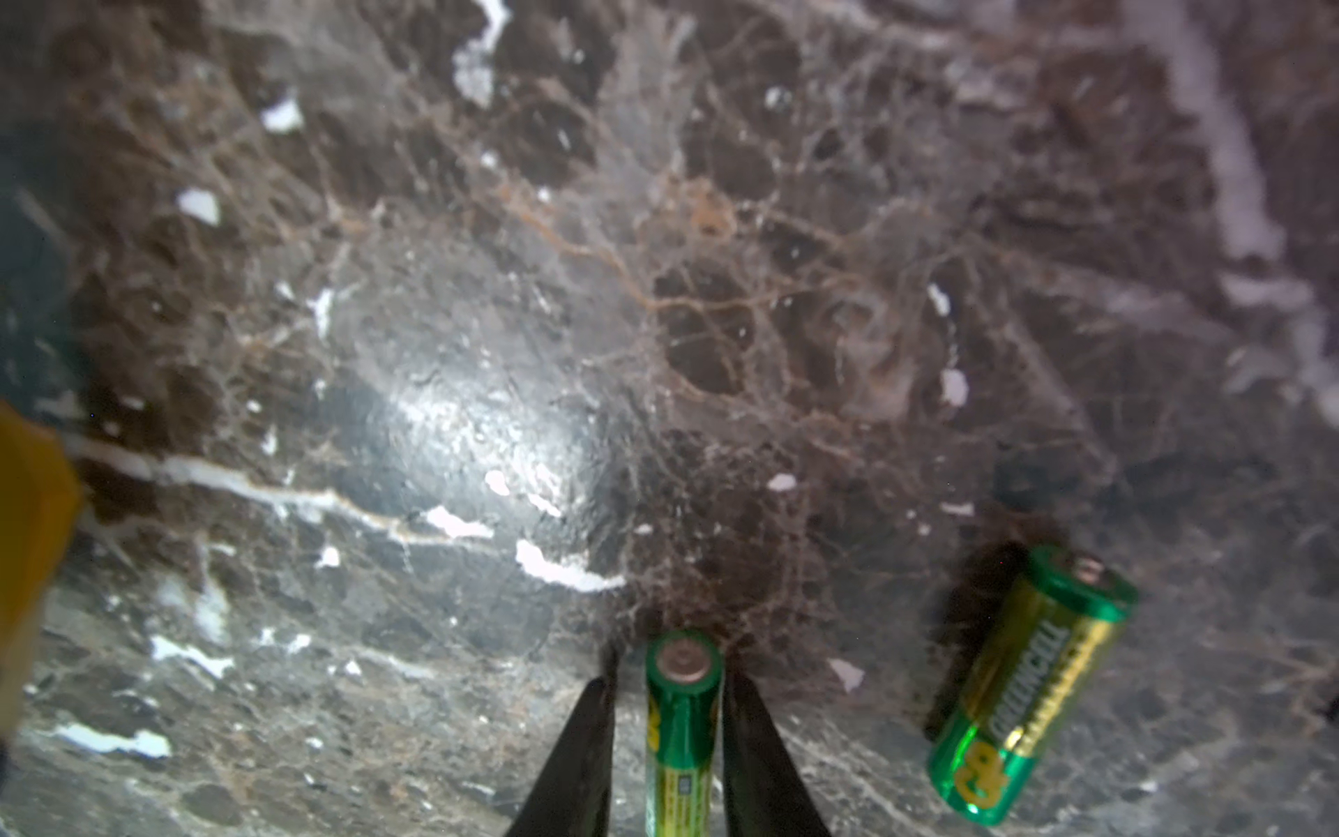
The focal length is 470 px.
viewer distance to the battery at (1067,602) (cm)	7
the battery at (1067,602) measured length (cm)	5
